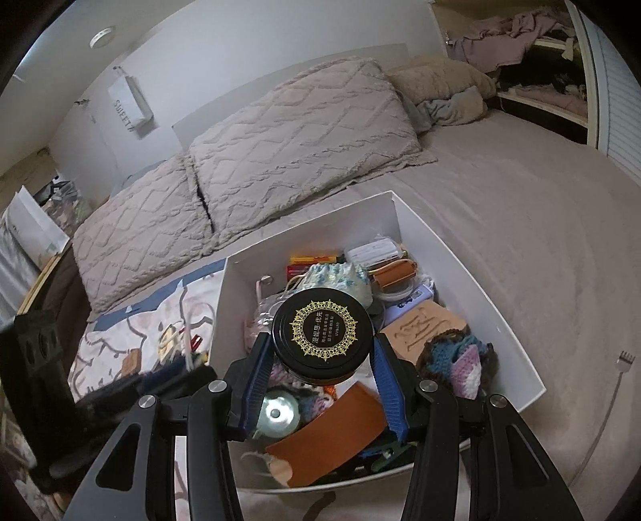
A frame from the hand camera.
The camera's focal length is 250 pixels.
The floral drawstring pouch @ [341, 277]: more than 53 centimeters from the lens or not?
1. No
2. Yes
1. No
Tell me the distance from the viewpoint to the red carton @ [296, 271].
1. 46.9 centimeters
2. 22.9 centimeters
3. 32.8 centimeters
3. 32.8 centimeters
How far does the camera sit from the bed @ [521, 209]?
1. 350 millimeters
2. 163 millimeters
1. 350 millimeters
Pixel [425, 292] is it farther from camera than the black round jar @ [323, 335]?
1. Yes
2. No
1. Yes
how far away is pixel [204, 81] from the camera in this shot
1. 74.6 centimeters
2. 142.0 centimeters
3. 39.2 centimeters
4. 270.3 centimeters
1. 74.6 centimeters
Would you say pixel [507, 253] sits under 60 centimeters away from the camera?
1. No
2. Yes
2. Yes
